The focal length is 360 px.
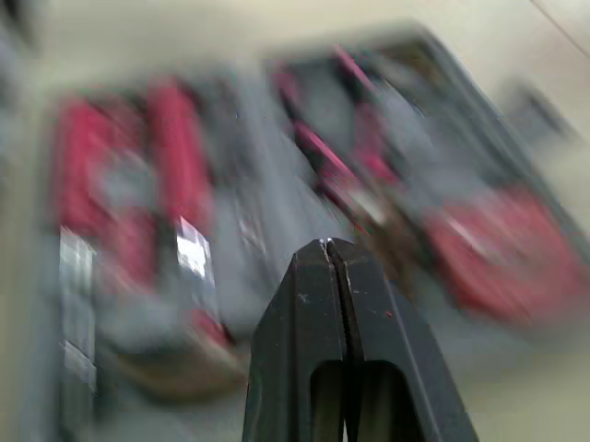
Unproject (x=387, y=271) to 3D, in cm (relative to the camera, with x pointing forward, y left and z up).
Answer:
(15.8, -4.0, -2.2)

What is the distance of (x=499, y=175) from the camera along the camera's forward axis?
0.602ft

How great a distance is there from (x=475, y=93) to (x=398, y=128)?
5.0 centimetres

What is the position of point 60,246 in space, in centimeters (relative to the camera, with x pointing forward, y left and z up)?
(16.9, 11.0, -1.2)

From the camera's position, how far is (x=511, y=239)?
15.7 centimetres

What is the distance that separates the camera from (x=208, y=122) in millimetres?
209

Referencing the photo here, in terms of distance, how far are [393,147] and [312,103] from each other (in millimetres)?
54

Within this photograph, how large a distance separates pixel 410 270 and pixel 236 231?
8.1 centimetres

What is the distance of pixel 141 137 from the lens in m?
0.20

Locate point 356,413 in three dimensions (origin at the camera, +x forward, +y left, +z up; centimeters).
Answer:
(6.0, -1.0, -3.3)

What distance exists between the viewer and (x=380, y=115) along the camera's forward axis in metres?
0.20

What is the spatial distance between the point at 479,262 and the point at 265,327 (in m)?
0.12

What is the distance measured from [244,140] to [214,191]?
3.3 cm

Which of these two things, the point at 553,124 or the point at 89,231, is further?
the point at 553,124

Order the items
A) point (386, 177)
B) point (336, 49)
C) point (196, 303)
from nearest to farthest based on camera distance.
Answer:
point (196, 303)
point (386, 177)
point (336, 49)

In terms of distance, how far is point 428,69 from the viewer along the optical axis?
8.82 inches

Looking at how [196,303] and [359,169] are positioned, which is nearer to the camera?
[196,303]

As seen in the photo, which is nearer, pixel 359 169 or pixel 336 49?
pixel 359 169

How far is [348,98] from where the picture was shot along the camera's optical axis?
212mm

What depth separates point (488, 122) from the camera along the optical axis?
7.67 inches

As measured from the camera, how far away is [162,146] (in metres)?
0.19

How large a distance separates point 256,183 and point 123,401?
0.355 ft

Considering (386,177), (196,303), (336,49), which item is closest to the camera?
(196,303)
